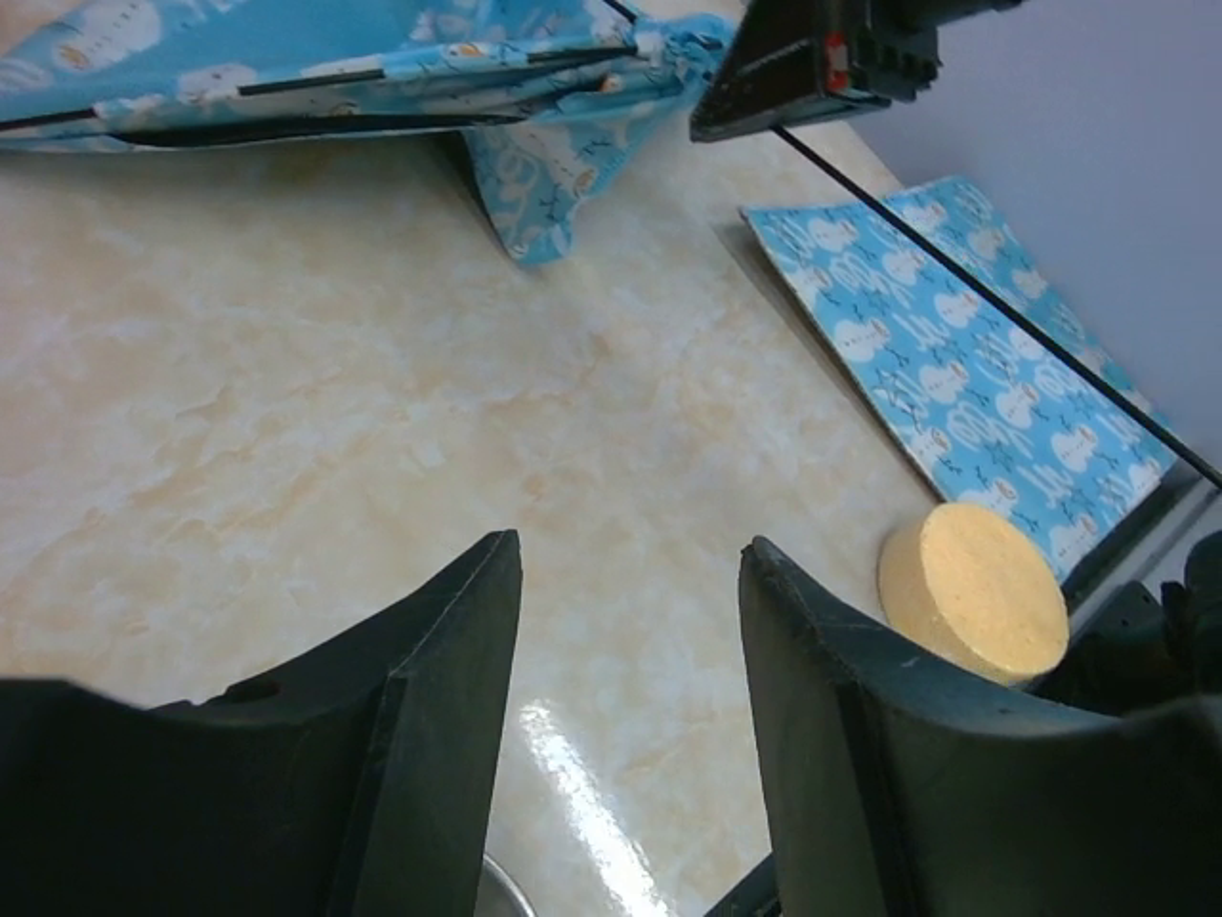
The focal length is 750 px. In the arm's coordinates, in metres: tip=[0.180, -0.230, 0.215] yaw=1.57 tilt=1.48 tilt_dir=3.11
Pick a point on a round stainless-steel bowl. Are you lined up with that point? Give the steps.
Round stainless-steel bowl: pixel (503, 887)
Spot straight below the gripper: (440, 766)
Offset right in the image ≈ 0.022 m
Offset up in the image ≈ -0.045 m
Image right, in the arm's axes = (cos(yaw), sin(yaw)) = (cos(1.57), sin(1.57)) = (0.001, 1.000)
Image up, in the arm's axes = (-sin(yaw), cos(yaw)) = (-1.000, 0.001)
Move = offset right × image right + offset up × image up = 0.022 × (0.001, 1.000) + (-0.045) × (-1.000, 0.001) = (0.045, 0.022) m
Goal = tip + move = (0.180, -0.230) + (0.045, 0.022) = (0.225, -0.208) m
Distance to move = √(0.045² + 0.022²) = 0.050 m
Lined up (within 0.02 m)? 0.050 ≥ 0.02, so no
